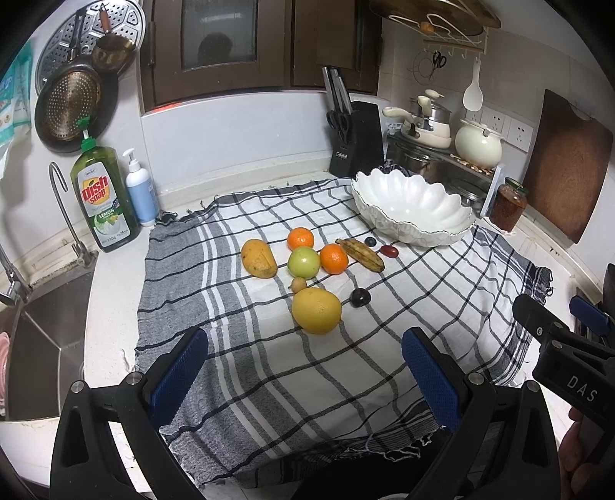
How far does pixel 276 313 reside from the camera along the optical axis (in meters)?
0.309

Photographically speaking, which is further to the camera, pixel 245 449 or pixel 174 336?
pixel 174 336

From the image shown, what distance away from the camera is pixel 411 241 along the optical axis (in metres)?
0.398

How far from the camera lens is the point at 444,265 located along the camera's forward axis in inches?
15.33

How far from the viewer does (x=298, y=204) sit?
1.732 feet

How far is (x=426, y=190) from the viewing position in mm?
535

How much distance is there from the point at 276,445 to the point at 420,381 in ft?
0.605

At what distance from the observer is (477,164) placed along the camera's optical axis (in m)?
0.513

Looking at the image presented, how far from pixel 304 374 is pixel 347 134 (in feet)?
1.882

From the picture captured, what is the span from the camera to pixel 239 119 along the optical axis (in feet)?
1.613

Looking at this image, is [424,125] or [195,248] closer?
[195,248]

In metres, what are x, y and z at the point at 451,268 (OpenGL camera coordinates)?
(0.276, -0.013, -0.385)

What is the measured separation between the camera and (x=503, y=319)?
29.0 cm

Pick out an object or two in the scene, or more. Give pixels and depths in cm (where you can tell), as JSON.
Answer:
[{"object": "white counter", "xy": [115, 291], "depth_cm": 31.8}, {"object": "black-and-white checked cloth", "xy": [337, 369], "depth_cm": 25.2}, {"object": "steel sink", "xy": [43, 346]}]

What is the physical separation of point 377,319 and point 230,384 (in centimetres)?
20.5

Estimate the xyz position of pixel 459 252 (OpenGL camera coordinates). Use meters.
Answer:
(0.326, 0.019, -0.421)

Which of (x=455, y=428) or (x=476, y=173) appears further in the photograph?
(x=476, y=173)

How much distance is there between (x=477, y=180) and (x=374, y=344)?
73.8 centimetres
